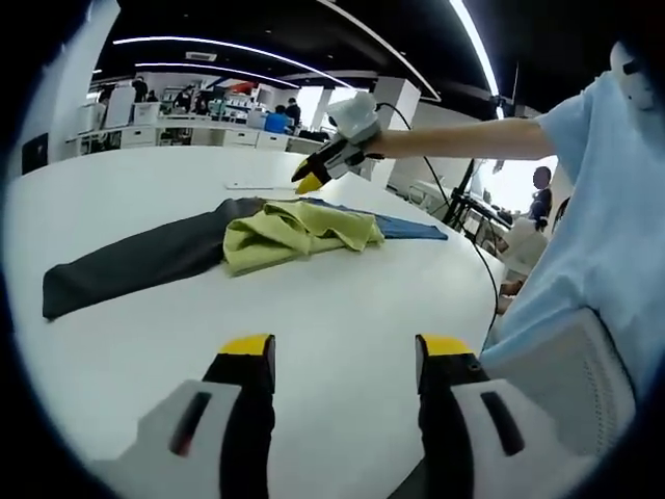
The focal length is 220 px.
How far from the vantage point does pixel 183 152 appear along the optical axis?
2.046 feet

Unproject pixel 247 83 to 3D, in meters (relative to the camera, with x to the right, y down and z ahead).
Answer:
(-2.896, -4.860, 4.869)

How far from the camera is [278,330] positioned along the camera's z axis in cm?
19.5

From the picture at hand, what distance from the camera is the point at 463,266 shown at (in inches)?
19.42

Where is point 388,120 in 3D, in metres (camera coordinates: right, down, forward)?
(0.916, -2.520, 3.900)

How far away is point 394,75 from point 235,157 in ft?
15.403

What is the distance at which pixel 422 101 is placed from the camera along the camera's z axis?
4451 mm

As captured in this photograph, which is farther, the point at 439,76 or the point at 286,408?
the point at 439,76

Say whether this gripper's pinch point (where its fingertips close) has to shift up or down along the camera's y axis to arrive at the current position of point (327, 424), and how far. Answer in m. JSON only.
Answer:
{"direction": "down", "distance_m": 0.089}

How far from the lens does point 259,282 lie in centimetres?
24.2

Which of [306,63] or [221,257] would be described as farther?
[306,63]

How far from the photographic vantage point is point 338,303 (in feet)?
0.846

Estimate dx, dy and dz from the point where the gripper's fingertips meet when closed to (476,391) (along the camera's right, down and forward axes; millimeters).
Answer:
(50, 2, -71)

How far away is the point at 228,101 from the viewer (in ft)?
13.571

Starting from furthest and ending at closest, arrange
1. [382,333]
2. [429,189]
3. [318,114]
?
1. [318,114]
2. [429,189]
3. [382,333]

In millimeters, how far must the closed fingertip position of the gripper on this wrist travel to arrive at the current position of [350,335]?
105

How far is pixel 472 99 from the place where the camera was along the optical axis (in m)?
3.249

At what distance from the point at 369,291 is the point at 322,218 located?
171mm

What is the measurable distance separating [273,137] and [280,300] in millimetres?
2482

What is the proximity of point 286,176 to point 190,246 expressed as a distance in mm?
481

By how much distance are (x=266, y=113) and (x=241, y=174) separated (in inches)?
92.67

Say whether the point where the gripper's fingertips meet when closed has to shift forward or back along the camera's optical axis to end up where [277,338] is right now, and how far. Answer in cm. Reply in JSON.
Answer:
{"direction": "forward", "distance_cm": 6.2}

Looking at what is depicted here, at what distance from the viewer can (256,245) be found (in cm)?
28.7

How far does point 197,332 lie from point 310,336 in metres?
0.110

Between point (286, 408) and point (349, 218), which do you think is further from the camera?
point (349, 218)

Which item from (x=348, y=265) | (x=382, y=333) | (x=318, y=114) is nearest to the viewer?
(x=382, y=333)

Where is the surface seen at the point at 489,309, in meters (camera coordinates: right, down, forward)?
(0.290, 0.129, 0.349)
